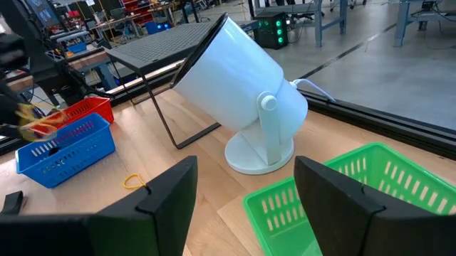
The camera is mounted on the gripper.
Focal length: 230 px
One statement says the green basket at pixel (374, 164) is right of the image centre; another says it is left. Which should be rejected, the first or the second?
The second.
Which way, right or left, is the wrong direction to pan the camera to centre the blue basket at pixel (83, 142)?
Right.
